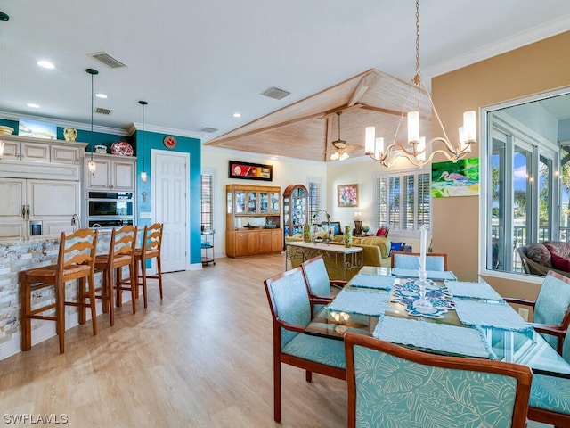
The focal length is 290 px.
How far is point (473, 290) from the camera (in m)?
1.97
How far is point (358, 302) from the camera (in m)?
1.77
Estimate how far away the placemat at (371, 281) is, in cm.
219.7
